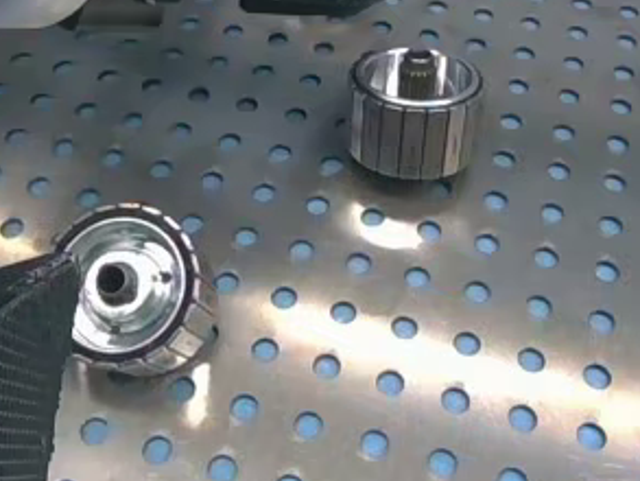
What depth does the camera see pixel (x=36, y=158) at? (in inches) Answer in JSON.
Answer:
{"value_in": 10.1}
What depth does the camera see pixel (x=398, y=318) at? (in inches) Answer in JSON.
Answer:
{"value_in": 9.1}
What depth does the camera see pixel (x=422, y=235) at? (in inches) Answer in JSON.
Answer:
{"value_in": 9.7}
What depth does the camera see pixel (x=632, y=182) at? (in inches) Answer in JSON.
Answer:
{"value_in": 10.3}
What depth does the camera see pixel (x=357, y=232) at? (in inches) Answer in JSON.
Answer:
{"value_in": 9.7}
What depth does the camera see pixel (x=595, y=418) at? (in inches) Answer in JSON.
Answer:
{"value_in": 8.5}
